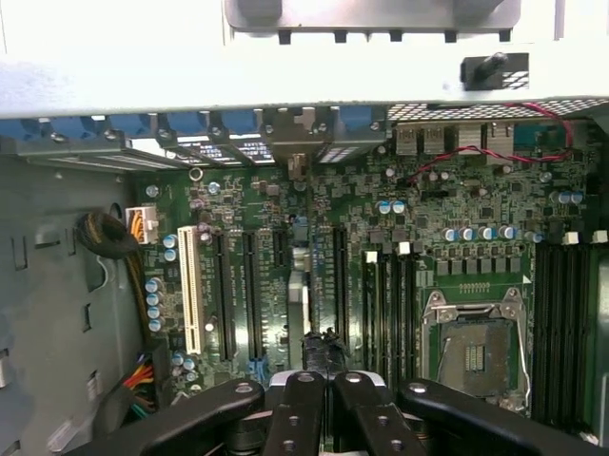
What is the depth value of pixel column 461, row 375? I need it in cm. Round it. Write numbers in words.
Twenty-seven centimetres
Which lies at a shorter distance from the camera: pixel column 235, row 252 or pixel column 301, row 157?
Pixel column 301, row 157
Judging from the image, how far is pixel column 504, row 28 from pixel column 235, row 252? I need it in cm. Round it. Write numbers in words.
Twenty-five centimetres
distance from pixel column 593, row 79 to pixel column 329, row 246? I need it in cm. Round it. Write numbers in words.
Eighteen centimetres
What distance is pixel column 329, row 246 from the camera at? I need it in cm. Round it. Write numbers in words.
Twenty-six centimetres
What's the z-distance of pixel column 548, row 33 from the camera? I need it in cm. Round it. Write numbers in words.
Twenty-seven centimetres
How far away does pixel column 593, row 79 sit from the point where this was shot? I need it in cm. Round it. Write numbers in words.
Ten centimetres
